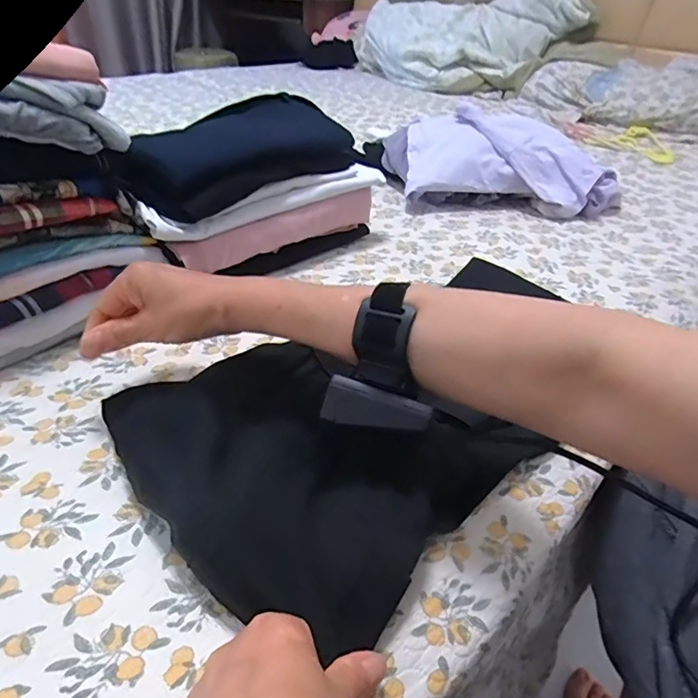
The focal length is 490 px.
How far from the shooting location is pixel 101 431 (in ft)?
1.276

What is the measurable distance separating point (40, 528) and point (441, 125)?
0.838 meters

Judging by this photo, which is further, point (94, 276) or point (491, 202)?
point (491, 202)

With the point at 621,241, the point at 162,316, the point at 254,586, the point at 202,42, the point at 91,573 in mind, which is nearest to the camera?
the point at 254,586

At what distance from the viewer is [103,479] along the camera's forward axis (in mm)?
350

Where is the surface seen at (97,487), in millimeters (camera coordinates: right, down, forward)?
(-178, 98, 343)

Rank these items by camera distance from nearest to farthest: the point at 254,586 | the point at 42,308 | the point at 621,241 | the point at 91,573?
the point at 254,586 → the point at 91,573 → the point at 42,308 → the point at 621,241

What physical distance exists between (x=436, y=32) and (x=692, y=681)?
1.668 meters

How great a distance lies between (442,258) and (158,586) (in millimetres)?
525

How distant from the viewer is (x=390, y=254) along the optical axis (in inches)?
26.68

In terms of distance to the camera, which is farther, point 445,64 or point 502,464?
point 445,64

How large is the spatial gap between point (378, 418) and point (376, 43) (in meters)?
1.607

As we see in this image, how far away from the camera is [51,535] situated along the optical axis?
30.9cm

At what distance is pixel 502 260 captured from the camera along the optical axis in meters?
0.676

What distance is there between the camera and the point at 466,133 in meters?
0.830

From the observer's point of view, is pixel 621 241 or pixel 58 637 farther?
pixel 621 241

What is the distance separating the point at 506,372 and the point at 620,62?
5.034ft

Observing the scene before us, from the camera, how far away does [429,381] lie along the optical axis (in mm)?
301

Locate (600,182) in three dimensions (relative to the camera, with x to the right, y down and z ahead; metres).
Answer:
(0.416, -0.275, 0.807)

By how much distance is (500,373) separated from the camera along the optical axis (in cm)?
26.8

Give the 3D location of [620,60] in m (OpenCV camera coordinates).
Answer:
(0.768, -0.814, 1.378)

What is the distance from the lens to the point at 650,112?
122.0 centimetres

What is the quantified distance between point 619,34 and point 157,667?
6.454 ft
